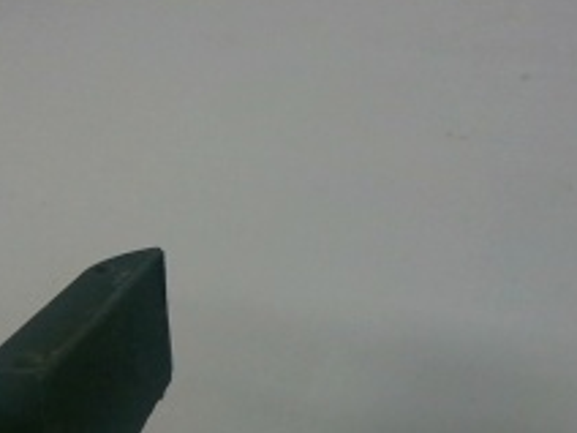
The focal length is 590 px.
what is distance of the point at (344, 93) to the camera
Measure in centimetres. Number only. 26.3
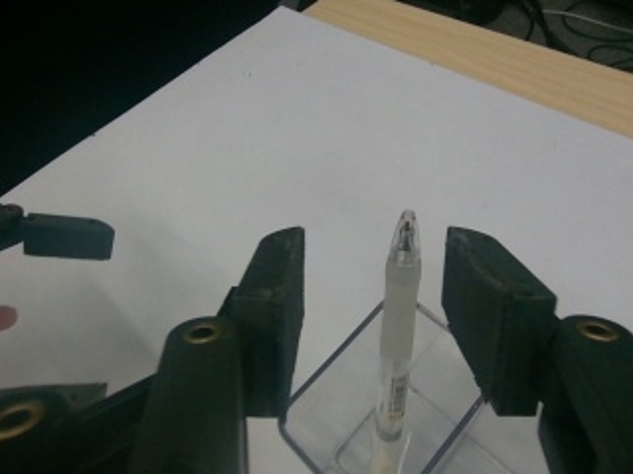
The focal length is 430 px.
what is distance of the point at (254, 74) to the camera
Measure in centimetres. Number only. 41.1
